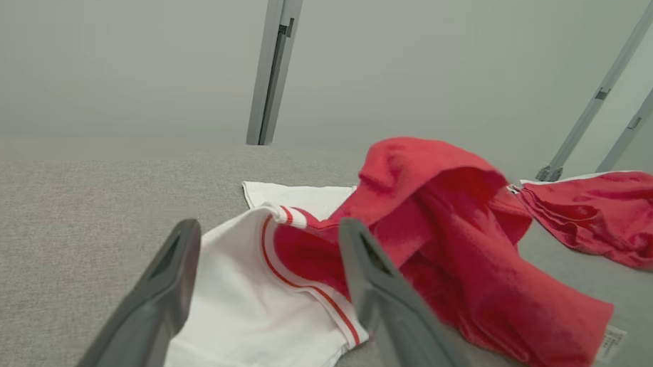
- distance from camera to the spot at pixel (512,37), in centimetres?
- around 88.8 cm
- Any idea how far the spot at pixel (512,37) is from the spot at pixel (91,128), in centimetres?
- around 95.1 cm
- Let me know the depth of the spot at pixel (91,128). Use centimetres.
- around 58.9 cm
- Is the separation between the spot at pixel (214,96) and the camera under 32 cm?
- no
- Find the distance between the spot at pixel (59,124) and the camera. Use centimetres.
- around 56.1 cm
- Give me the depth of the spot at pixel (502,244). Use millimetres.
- around 215 mm
